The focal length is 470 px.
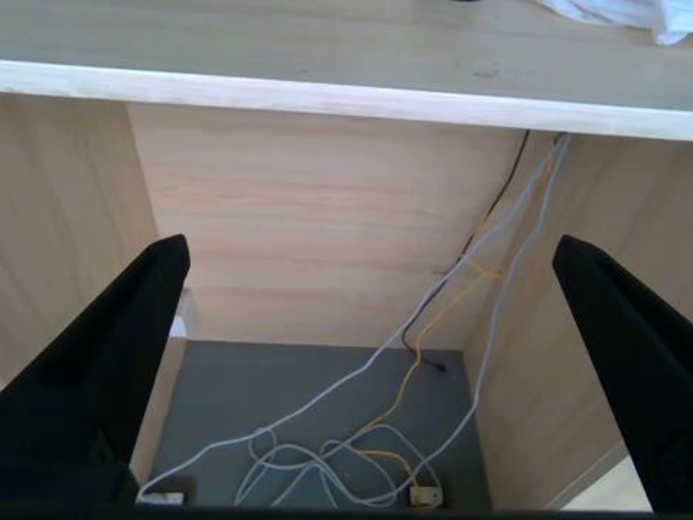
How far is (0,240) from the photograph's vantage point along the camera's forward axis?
0.51 metres

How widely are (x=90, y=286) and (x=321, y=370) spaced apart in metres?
0.67

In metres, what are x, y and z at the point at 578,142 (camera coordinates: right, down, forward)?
(0.388, -0.195, 0.802)

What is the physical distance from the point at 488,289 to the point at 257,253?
54.6 centimetres

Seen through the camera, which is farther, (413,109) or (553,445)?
(553,445)

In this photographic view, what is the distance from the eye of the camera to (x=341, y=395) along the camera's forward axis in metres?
1.21

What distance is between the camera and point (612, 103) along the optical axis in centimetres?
27.1

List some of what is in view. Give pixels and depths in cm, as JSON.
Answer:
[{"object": "counter", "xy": [311, 42], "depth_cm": 30.6}]

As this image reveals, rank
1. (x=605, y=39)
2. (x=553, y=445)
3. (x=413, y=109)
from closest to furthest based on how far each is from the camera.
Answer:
(x=413, y=109) → (x=605, y=39) → (x=553, y=445)

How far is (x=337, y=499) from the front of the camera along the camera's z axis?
3.457 feet

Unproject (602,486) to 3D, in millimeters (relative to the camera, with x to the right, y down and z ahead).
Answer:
(389, 342, 717)

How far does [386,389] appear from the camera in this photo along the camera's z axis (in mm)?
1225

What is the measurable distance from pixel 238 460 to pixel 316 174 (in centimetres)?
67.7

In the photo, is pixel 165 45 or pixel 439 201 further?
pixel 439 201

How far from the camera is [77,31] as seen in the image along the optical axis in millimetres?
288

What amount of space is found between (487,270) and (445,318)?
0.19 meters

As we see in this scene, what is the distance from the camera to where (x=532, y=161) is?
878mm

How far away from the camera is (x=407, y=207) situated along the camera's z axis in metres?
0.98
